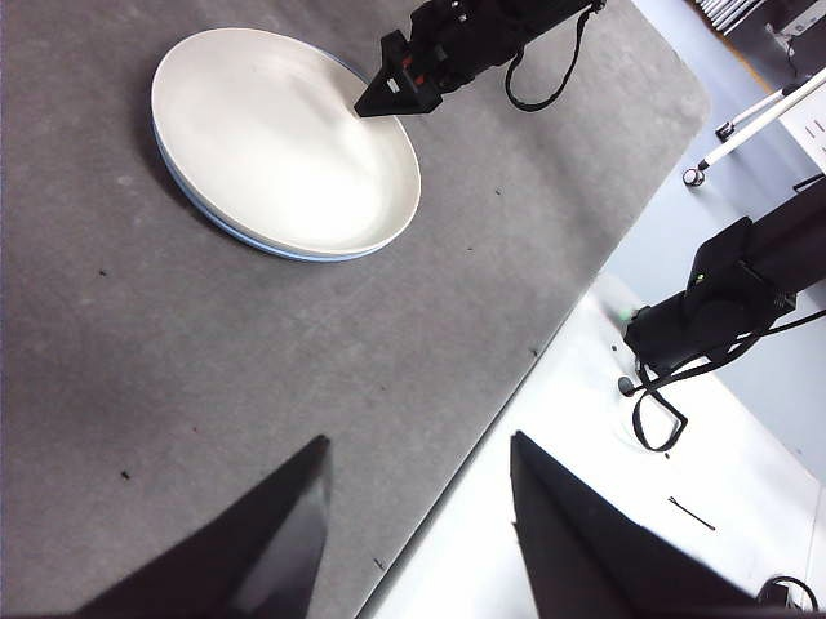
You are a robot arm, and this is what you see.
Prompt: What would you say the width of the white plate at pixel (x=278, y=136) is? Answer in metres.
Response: ~0.204 metres

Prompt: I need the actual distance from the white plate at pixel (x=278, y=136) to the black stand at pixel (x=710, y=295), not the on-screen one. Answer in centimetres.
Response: ~36.1 centimetres

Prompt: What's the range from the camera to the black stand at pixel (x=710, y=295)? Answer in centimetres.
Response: ~46.1 centimetres

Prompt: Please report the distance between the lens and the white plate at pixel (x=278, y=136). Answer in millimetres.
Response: ~460 millimetres

